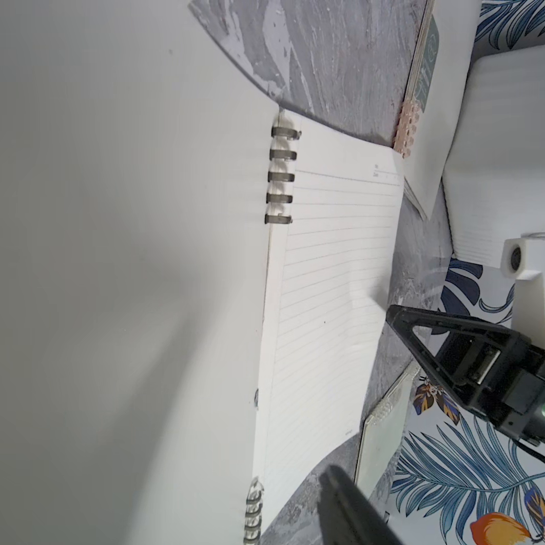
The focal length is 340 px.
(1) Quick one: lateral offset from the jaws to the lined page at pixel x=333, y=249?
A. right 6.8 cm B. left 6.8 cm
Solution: A. right 6.8 cm
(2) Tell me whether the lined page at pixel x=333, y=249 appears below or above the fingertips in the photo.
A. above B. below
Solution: A. above
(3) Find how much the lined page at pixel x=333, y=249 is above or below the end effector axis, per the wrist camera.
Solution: up 0.2 cm
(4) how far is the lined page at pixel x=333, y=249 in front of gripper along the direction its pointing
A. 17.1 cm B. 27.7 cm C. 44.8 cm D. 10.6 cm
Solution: A. 17.1 cm
